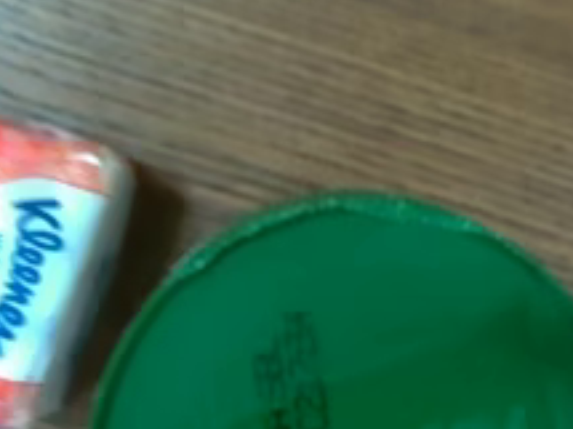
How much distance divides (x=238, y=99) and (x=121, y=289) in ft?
0.155

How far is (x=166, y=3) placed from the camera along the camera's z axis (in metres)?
0.189

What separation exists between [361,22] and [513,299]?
10.8 cm

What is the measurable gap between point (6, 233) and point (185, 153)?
0.139 feet

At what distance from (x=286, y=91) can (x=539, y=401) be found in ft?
0.359

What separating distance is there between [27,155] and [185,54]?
4.3cm

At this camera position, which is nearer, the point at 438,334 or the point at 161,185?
the point at 438,334

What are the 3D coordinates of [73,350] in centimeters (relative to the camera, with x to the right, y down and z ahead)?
(-4.1, 2.6, 17.7)

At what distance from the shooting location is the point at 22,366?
6.48 inches

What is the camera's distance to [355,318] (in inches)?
3.64

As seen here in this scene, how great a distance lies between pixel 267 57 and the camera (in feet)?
0.617

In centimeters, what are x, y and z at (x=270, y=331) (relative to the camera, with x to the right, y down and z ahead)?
(-0.1, 1.2, 9.3)

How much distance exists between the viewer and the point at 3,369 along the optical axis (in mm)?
164

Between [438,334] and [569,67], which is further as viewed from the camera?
[569,67]

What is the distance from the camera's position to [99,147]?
16.7cm

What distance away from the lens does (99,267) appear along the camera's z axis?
6.83 inches

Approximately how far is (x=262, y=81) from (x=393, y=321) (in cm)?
10.5

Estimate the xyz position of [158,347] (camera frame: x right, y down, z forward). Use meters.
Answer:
(-0.013, 0.013, 0.092)

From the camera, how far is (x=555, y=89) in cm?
18.7

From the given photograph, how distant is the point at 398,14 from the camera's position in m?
0.187
